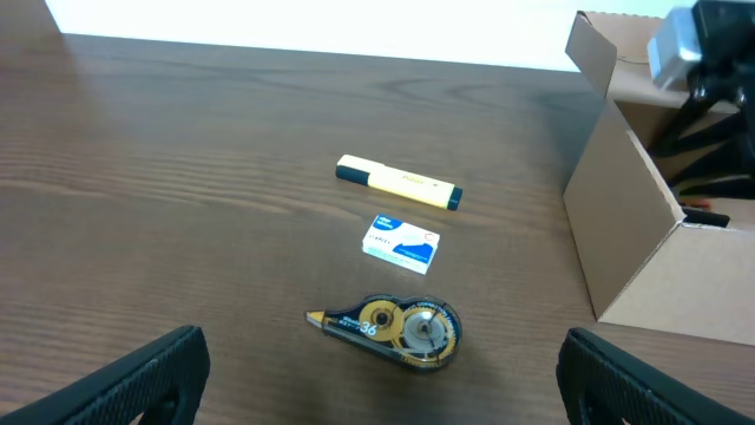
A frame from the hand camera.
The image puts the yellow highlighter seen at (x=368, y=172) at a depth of 348mm.
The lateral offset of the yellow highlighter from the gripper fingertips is 11mm to the left.
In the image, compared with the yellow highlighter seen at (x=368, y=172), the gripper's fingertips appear lower.
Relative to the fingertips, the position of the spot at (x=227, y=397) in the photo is lower.
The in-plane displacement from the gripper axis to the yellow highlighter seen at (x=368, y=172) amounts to 11mm to the left and 48mm down.
